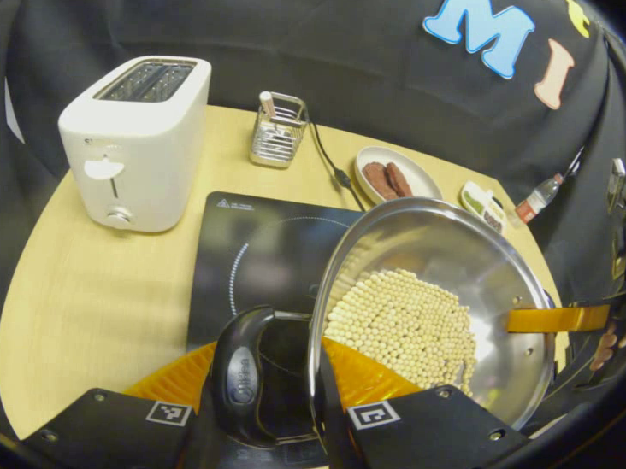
front-most of the black induction cooktop located at (257, 249), the white toaster located at (133, 142): the white toaster
the spot at pixel (67, 339) → the black induction cooktop located at (257, 249) length: 25 centimeters
distance from camera to the spot at pixel (144, 161): 20 centimeters
depth order the steel pot located at (479, 257) vs the spot at pixel (297, 118) - farther: the spot at pixel (297, 118)
the spot at pixel (399, 173) camera distance: 55 centimeters
